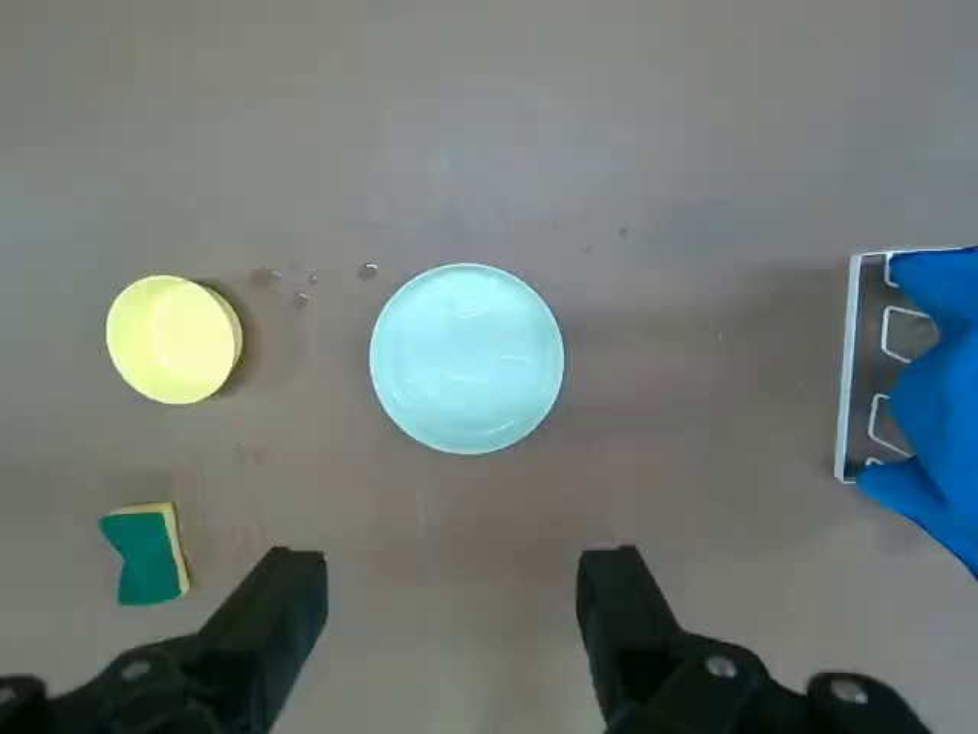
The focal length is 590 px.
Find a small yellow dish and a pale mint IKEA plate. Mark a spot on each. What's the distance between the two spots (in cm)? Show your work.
Small yellow dish: at (171, 329), depth ≈ 57.4 cm
Pale mint IKEA plate: at (466, 344), depth ≈ 57.2 cm
Offset across the image ≈ 28.9 cm
Depth offset = 57.4 − 57.2 = 0.2 cm
Total distance = √(offset across the image² + depth offset²) = √(28.9² + 0.2²) = 28.9 cm
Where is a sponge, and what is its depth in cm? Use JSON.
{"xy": [141, 531], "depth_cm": 60.8}
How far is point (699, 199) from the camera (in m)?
0.538
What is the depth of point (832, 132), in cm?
52.2
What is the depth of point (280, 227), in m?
0.556
